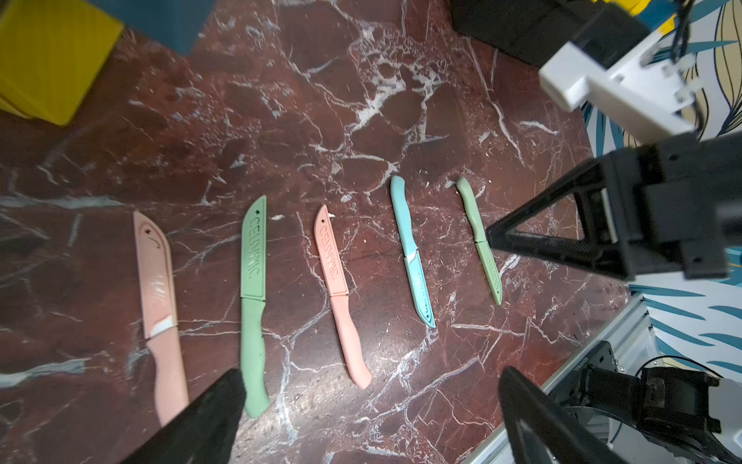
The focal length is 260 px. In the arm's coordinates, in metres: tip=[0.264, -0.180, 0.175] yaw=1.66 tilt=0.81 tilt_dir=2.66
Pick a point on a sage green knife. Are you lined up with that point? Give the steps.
Sage green knife: pixel (253, 223)
Where the gripper would land if lowered vertically: (281, 323)
Gap right in the image ≈ -0.030 m
Gap up in the image ≈ 0.082 m
Image right, in the arm's axes = (cos(yaw), sin(yaw)) = (cos(1.66), sin(1.66)) = (-0.089, 0.996)
Image up, in the arm's axes = (-sin(yaw), cos(yaw)) = (-0.996, -0.089)
Move = gap right * image right + gap up * image up = -0.030 * (-0.089, 0.996) + 0.082 * (-0.996, -0.089) = (-0.079, -0.037) m
New position = tip + move = (0.264, -0.180) + (-0.079, -0.037) = (0.185, -0.217) m
Length of the move = sqrt((-0.079)^2 + (-0.037)^2) = 0.087 m
Lined up (within 0.02 m)? 0.087 >= 0.02, so no
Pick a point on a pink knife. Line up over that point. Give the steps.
Pink knife: pixel (153, 247)
Where the gripper would land if lowered vertically: (281, 323)
Gap right in the image ≈ -0.097 m
Gap up in the image ≈ 0.059 m
Image right, in the arm's axes = (cos(yaw), sin(yaw)) = (cos(1.66), sin(1.66)) = (-0.089, 0.996)
Image up, in the arm's axes = (-sin(yaw), cos(yaw)) = (-0.996, -0.089)
Move = gap right * image right + gap up * image up = -0.097 * (-0.089, 0.996) + 0.059 * (-0.996, -0.089) = (-0.050, -0.102) m
New position = tip + move = (0.264, -0.180) + (-0.050, -0.102) = (0.214, -0.282) m
Length of the move = sqrt((-0.050)^2 + (-0.102)^2) = 0.114 m
Lined up before moving (within 0.02 m)? 0.114 >= 0.02, so no
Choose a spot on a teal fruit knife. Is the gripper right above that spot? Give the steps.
Teal fruit knife: pixel (413, 265)
Where the gripper would land if lowered vertically: (281, 323)
Gap right in the image ≈ 0.143 m
Gap up in the image ≈ 0.052 m
Image right, in the arm's axes = (cos(yaw), sin(yaw)) = (cos(1.66), sin(1.66)) = (-0.089, 0.996)
Image up, in the arm's axes = (-sin(yaw), cos(yaw)) = (-0.996, -0.089)
Move = gap right * image right + gap up * image up = 0.143 * (-0.089, 0.996) + 0.052 * (-0.996, -0.089) = (-0.065, 0.138) m
New position = tip + move = (0.264, -0.180) + (-0.065, 0.138) = (0.199, -0.042) m
Length of the move = sqrt((-0.065)^2 + 0.138^2) = 0.153 m
Lined up (within 0.02 m)? 0.153 >= 0.02, so no
